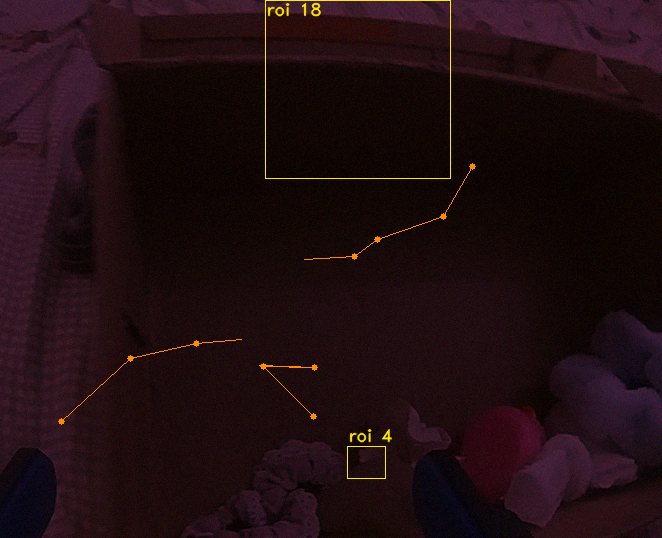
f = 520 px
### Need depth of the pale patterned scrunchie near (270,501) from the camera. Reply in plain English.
Seen from the camera, the pale patterned scrunchie near (270,501) lies at a depth of 21.4 centimeters.

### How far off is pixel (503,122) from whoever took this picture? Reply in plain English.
From the lens, pixel (503,122) is about 23.6 centimeters away.

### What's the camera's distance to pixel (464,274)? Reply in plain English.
Pixel (464,274) sits 28.9 centimeters from the camera.

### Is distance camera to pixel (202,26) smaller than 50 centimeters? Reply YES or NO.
YES

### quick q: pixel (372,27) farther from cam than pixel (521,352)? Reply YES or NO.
YES

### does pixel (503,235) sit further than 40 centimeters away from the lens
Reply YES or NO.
NO

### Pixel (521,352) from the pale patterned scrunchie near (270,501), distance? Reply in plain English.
Measured point to point, pixel (521,352) and the pale patterned scrunchie near (270,501) are 16.1 centimeters apart.

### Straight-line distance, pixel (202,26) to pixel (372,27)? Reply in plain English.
In the real scene, pixel (202,26) and pixel (372,27) are separated by 12.3 centimeters, point to point.

